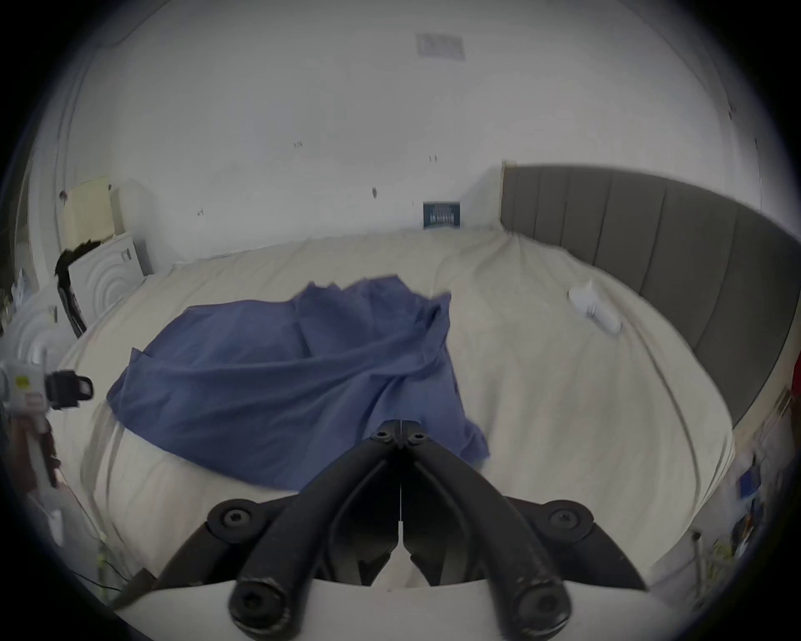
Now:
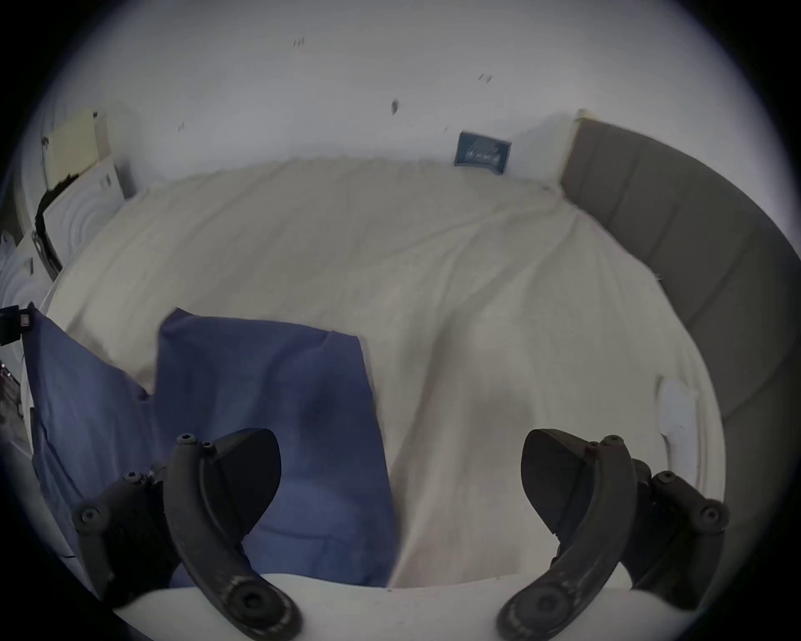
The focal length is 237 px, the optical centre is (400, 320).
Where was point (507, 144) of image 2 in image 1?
[457, 204]
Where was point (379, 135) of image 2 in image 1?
[368, 216]
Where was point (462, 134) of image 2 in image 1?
[424, 204]
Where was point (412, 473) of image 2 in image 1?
[445, 318]
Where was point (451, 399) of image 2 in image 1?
[451, 300]
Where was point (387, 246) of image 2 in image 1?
[405, 267]
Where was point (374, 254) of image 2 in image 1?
[401, 271]
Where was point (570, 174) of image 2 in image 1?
[504, 211]
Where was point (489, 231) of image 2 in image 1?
[453, 255]
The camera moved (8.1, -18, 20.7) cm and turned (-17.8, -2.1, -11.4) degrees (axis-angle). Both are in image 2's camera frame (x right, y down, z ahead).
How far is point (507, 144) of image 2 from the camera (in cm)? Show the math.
In image 1: (457, 204)
Lens distortion: too large to triangulate
Depth ≈ 60.2 cm
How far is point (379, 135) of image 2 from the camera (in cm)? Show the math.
In image 1: (368, 216)
Lens distortion: too large to triangulate
Depth ≈ 62.9 cm
